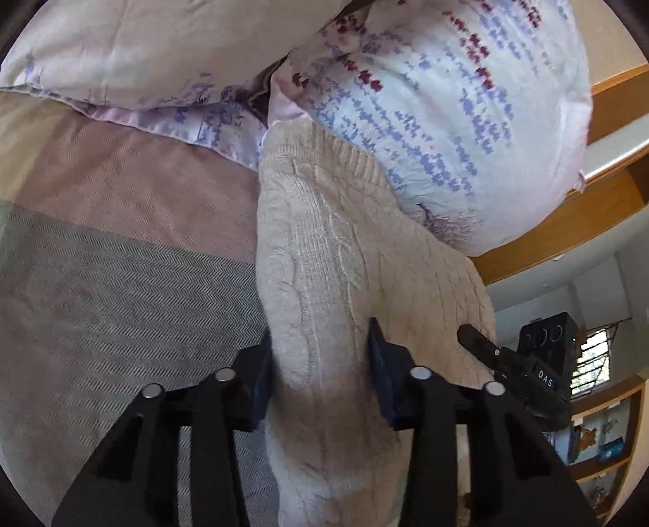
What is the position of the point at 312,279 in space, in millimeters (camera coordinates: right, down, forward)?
(-5, 7, 112)

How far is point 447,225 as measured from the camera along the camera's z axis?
0.285 meters

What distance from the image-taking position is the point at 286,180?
0.132m

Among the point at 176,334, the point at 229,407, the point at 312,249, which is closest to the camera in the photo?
the point at 229,407

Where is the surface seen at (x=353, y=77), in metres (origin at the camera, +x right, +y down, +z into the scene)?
(0.022, -0.137, 0.152)

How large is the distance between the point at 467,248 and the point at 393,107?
259 mm

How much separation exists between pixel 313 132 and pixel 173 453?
0.184m

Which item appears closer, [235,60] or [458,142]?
[235,60]

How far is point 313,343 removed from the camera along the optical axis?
0.100 m

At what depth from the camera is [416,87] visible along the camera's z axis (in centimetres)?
14.6

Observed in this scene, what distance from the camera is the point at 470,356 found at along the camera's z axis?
0.550ft

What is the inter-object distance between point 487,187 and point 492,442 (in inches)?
9.69

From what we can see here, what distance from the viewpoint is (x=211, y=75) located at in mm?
96

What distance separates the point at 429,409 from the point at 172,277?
0.112 meters

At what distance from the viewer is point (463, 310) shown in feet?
0.609

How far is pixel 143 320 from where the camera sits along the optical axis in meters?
0.083

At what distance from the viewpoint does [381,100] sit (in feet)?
0.523

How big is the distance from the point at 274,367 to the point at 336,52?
20.0 centimetres

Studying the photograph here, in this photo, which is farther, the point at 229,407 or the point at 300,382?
the point at 300,382

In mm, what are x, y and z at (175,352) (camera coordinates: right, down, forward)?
(-62, 37, 89)

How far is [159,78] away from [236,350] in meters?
0.141

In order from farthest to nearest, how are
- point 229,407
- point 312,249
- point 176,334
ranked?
point 312,249 > point 176,334 > point 229,407

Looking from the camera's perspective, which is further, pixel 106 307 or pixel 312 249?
pixel 312 249
